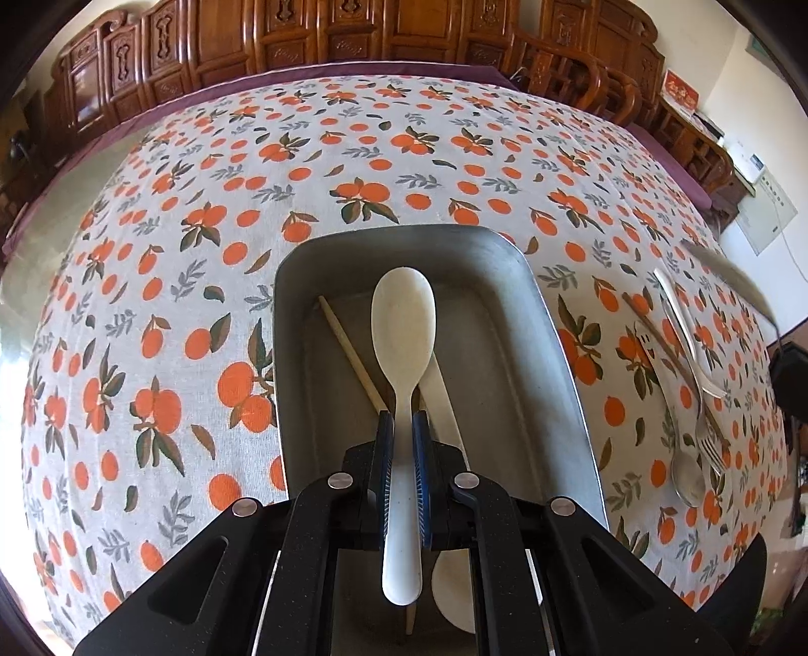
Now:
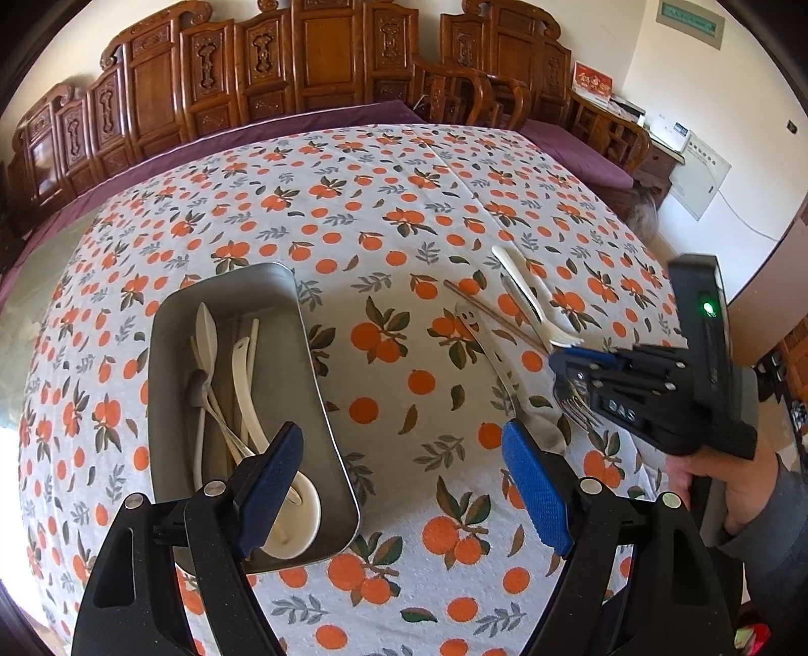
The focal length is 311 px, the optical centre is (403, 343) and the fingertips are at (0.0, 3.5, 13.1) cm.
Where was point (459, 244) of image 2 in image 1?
[624, 250]
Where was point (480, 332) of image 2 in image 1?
[655, 360]
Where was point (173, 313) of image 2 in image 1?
[303, 272]
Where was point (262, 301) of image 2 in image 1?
[435, 272]
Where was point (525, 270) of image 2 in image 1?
[676, 296]
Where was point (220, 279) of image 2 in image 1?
[386, 234]
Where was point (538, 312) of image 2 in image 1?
[690, 346]
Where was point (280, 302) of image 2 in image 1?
[464, 280]
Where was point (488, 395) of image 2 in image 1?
[659, 430]
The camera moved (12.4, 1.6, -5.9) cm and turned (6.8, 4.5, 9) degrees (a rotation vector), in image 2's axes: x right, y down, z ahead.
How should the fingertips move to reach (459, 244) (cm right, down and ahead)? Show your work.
Match in image 1: (624, 250)
Lens distortion: too large to triangulate
Depth by eye ≈ 33.0 cm
Right of the camera ≈ 6.2 cm
Down from the camera ≈ -11.0 cm
From the fingertips = (right, down, depth) - fingertips = (6.2, -11.0, 33.0) - (0.0, 3.5, 13.1) = (6.2, -14.5, 19.9) cm
Between the fingers? no
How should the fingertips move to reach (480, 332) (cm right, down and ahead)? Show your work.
Match in image 1: (655, 360)
Lens distortion: too large to triangulate
Depth by eye ≈ 26.5 cm
Right of the camera = (x - centre x) * depth / focal length = (480 - 403) * 26.5 / 311 = 6.6 cm
Down from the camera = (y - centre y) * depth / focal length = (332 - 343) * 26.5 / 311 = -0.9 cm
From the fingertips = (right, down, depth) - fingertips = (6.6, -0.9, 26.5) - (0.0, 3.5, 13.1) = (6.6, -4.4, 13.4) cm
Between the fingers? no
